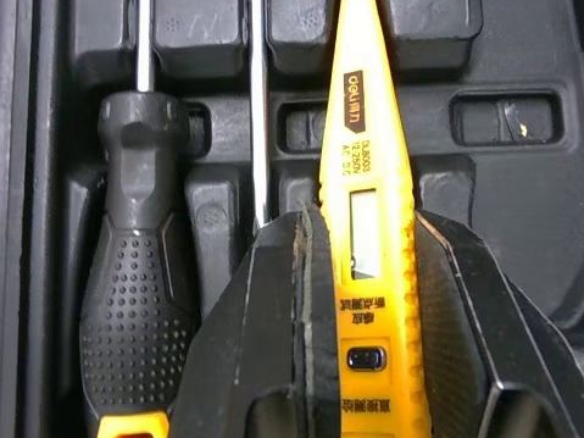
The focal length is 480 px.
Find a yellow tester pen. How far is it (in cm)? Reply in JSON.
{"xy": [354, 103], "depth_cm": 10.4}
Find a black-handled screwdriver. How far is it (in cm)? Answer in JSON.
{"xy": [131, 299], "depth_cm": 10.2}
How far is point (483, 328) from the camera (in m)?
0.063
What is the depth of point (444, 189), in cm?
11.2
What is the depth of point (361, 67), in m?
0.106
